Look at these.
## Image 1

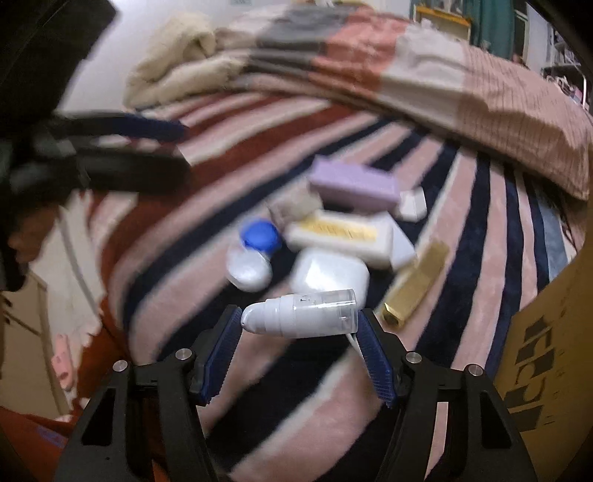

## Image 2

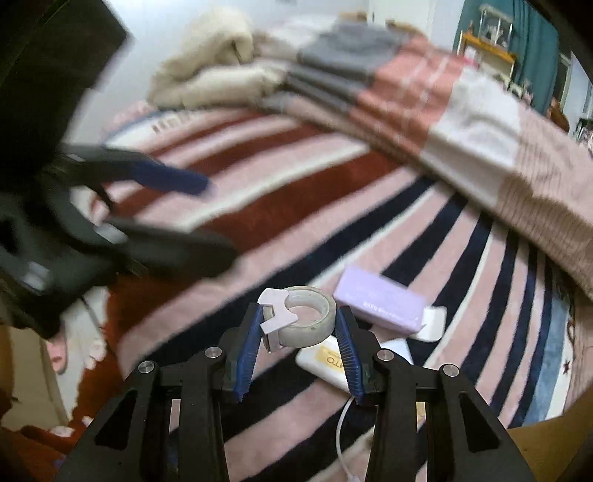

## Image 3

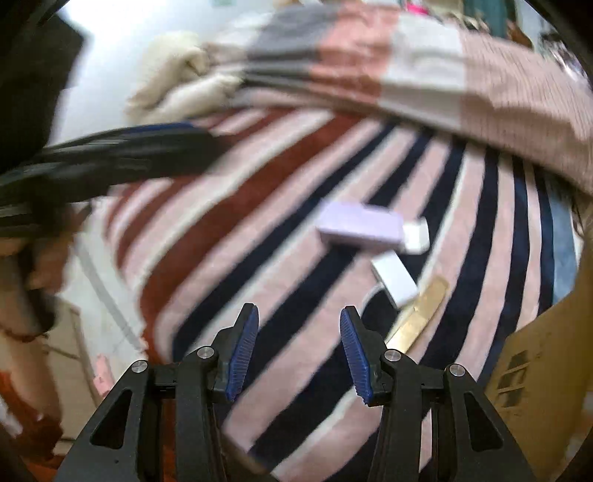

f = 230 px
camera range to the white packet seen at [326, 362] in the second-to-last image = 163 mm
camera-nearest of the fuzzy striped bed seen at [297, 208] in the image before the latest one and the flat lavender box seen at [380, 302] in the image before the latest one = the flat lavender box
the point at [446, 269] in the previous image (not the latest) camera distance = 240 mm
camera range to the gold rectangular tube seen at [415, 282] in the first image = 154 mm
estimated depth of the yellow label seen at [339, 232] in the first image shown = 177 mm
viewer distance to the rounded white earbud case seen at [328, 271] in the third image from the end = 158 mm
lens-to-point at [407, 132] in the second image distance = 340 mm
